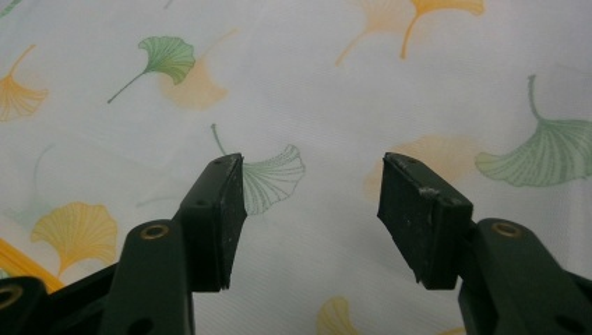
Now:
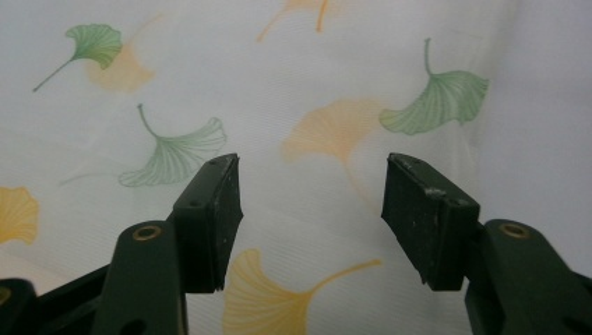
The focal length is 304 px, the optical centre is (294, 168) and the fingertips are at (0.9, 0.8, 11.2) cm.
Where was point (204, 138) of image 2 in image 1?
[282, 167]
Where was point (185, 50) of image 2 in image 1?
[259, 70]
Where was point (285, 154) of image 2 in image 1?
[368, 190]
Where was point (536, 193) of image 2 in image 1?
out of view
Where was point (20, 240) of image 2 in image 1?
[98, 260]
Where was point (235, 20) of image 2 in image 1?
[312, 40]
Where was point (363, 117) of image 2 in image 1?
[455, 158]
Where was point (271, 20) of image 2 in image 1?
[350, 42]
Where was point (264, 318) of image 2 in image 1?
out of view
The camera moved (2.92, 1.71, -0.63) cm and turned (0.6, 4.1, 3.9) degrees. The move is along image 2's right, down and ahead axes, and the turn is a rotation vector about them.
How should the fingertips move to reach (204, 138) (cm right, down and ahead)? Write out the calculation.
Same point in image 1: (282, 167)
Lens distortion: small
Without the rotation = (282, 167) rotated by (-0.6, -4.1, -3.9) degrees = (260, 172)
Parallax in x = 260 - 204 = 56 px
Pixels from centre = 260 - 294 = -34 px
Depth = (focal length · move right - pixels from centre · move ahead) / parallax = (304 · 2.92 - (-34) · (-0.63)) / 56 = (887.68 - 21.42) / 56 = 866.26 / 56 = 15.5 cm
Right of the camera = (x - centre x) · depth / focal length = (204 - 294) · 15.5 / 304 = -4.6 cm
Down from the camera = (y - centre y) · depth / focal length = (138 - 168) · 15.5 / 304 = -1.5 cm
Offset = (right, down, depth) - fingertips = (-4.6, -1.5, 15.5) - (0.9, 0.8, 11.2) = (-5.5, -2.3, 4.3) cm
Between the fingers? no
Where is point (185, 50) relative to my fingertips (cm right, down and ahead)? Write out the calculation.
Same point in image 1: (259, 70)
Lens distortion: small
Without the rotation = (259, 70) rotated by (-0.6, -4.1, -3.9) degrees = (230, 76)
Parallax in x = 230 - 185 = 45 px
Pixels from centre = 230 - 294 = -64 px
Depth = (focal length · move right - pixels from centre · move ahead) / parallax = (304 · 2.92 - (-64) · (-0.63)) / 45 = (887.68 - 40.32) / 45 = 847.36 / 45 = 18.8 cm
Right of the camera = (x - centre x) · depth / focal length = (185 - 294) · 18.8 / 304 = -6.7 cm
Down from the camera = (y - centre y) · depth / focal length = (50 - 168) · 18.8 / 304 = -7.3 cm
Offset = (right, down, depth) - fingertips = (-6.7, -7.3, 18.8) - (0.9, 0.8, 11.2) = (-7.6, -8.1, 7.6) cm
Between the fingers? no
